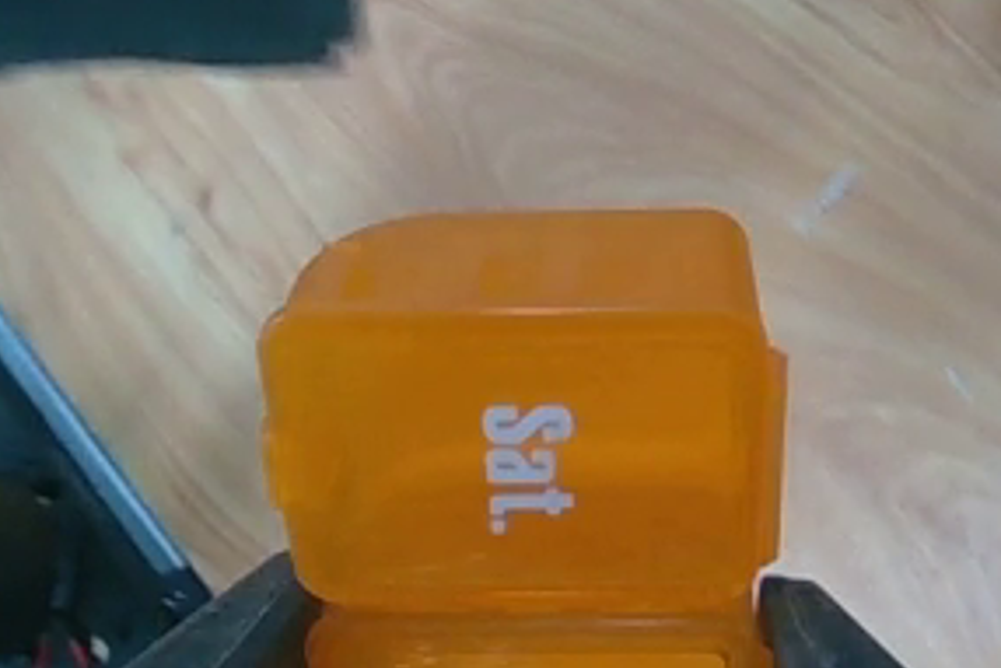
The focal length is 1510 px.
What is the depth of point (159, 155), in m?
0.486
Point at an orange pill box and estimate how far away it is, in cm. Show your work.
Position in the image: (523, 368)
Endpoints: (288, 528), (778, 528)
Apparent size = 778 − 288 = 490 px
Physical size ≈ 3.8 cm
Distance from the camera = focal length × physical size ÷ apparent size = 1510 × 3.8 ÷ 490 = 11.7 cm
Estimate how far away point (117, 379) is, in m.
0.491
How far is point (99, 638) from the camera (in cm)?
47.6
